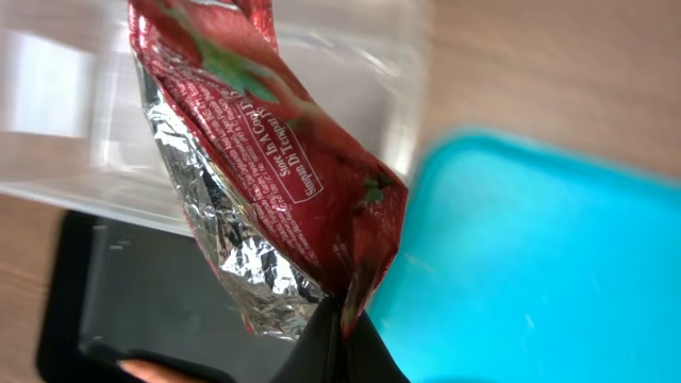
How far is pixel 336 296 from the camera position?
9.8 cm

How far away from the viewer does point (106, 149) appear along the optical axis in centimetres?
36.0

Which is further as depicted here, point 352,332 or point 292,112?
point 292,112

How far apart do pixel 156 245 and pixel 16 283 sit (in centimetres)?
19.0

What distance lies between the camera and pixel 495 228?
0.30 m

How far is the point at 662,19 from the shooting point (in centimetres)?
27.3

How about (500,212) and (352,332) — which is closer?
(352,332)

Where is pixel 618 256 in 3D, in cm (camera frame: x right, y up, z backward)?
(23.1, -5.4, -28.5)

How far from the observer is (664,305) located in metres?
0.28

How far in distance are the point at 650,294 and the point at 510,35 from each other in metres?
0.24

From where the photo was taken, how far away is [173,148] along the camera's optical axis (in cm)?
10.1

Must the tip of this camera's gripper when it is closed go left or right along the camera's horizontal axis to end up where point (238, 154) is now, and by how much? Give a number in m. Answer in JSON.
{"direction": "left", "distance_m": 0.027}

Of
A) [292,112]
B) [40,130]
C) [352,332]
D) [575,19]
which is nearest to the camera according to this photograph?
[352,332]

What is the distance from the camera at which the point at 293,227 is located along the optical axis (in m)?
0.10

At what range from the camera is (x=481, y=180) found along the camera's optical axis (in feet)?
0.99

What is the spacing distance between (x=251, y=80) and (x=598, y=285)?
0.33m

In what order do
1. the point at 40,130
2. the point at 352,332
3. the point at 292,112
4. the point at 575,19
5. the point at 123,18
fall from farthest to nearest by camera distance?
the point at 123,18
the point at 40,130
the point at 575,19
the point at 292,112
the point at 352,332

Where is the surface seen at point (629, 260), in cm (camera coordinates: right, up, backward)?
(23.9, -5.6, -28.4)

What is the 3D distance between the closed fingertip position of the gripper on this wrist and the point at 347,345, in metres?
0.03

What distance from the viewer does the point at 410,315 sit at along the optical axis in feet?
1.04

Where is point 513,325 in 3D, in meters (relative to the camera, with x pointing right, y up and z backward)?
(0.151, -0.117, -0.302)

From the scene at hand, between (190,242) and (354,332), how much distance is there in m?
0.32

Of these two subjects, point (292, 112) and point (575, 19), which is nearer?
point (292, 112)

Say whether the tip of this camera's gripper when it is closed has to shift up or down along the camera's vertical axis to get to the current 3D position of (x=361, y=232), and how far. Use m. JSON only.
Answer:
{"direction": "up", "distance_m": 0.023}

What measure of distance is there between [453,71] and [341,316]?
0.28m

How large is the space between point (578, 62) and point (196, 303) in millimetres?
417

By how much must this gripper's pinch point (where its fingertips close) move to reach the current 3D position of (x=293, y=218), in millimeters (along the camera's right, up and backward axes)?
(-12, 27, 0)
